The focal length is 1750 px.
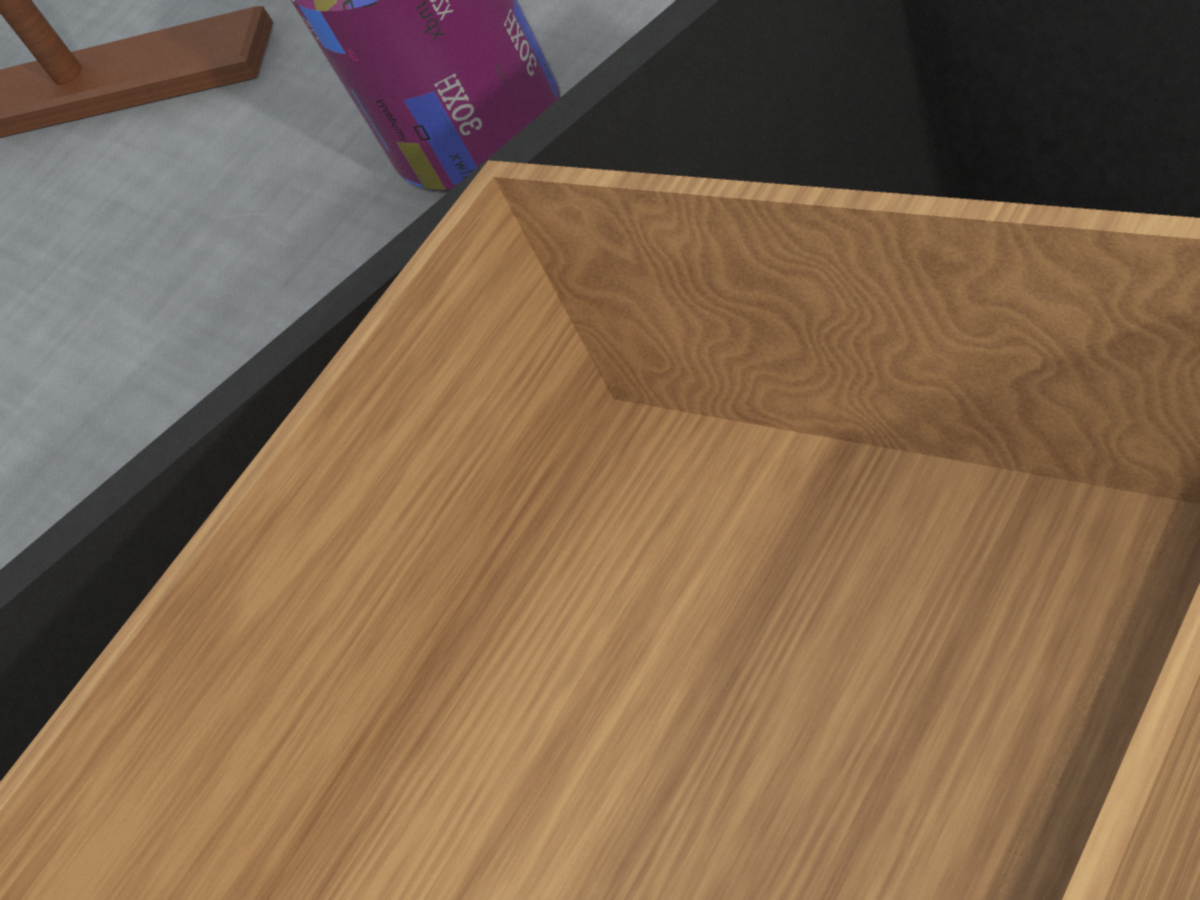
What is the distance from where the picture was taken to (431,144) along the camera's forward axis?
1.765 feet

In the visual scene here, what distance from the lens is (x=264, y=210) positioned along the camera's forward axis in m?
0.590

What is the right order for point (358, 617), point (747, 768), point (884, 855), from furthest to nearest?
point (358, 617) → point (747, 768) → point (884, 855)

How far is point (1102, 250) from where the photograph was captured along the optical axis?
0.270 m

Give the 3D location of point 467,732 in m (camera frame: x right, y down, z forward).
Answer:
(-0.025, 0.054, 0.334)

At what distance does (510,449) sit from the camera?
35.7 cm

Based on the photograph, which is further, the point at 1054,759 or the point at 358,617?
the point at 358,617

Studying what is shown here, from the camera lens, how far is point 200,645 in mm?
299

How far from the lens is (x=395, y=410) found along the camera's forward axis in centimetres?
32.8

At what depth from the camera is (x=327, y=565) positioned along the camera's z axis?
0.321m

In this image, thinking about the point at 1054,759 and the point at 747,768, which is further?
the point at 747,768

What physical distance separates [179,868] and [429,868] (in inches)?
1.73

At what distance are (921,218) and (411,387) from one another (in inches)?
4.03

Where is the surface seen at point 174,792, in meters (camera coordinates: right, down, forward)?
(-0.073, 0.059, 0.300)

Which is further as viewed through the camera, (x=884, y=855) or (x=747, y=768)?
(x=747, y=768)

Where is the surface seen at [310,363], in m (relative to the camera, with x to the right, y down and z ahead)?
(-0.060, -0.018, 0.361)

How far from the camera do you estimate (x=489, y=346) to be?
1.137 ft

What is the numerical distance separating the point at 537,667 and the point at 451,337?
2.59 inches

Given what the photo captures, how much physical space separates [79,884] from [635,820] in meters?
0.094

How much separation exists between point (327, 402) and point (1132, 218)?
14.1 cm

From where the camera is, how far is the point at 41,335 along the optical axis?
0.593 m

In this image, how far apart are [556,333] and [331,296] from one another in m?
0.048

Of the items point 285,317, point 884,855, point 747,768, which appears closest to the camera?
point 884,855
